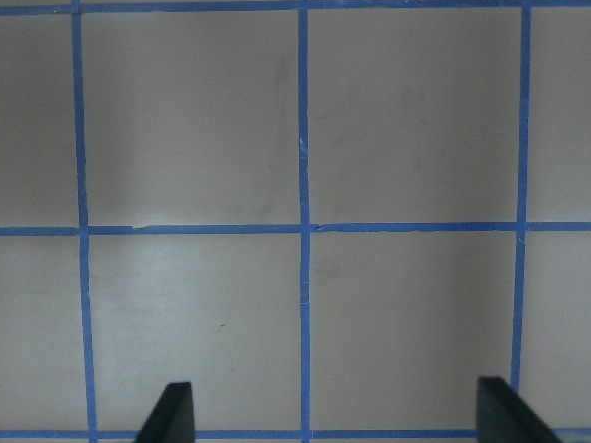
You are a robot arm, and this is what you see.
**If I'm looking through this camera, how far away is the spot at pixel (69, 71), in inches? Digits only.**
20

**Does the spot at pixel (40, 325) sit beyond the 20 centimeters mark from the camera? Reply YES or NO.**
YES.

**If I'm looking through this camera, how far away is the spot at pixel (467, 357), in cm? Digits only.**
53

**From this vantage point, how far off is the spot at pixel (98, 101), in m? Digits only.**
0.51

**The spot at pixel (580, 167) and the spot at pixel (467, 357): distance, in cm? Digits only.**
25

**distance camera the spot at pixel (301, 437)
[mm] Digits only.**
543

